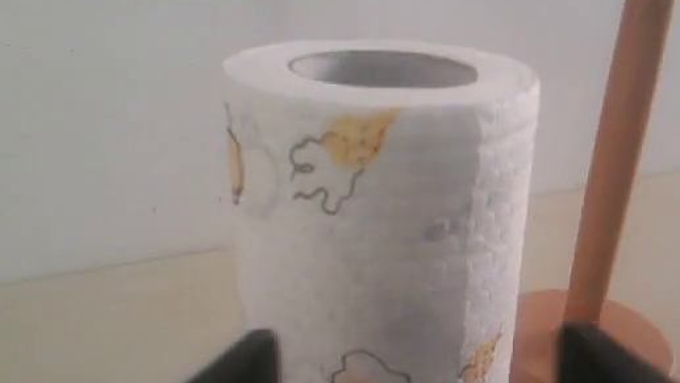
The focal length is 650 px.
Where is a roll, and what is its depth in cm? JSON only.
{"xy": [383, 204], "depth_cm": 14.2}
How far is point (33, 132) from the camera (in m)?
0.48
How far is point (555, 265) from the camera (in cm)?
57.4
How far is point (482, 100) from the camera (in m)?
0.14
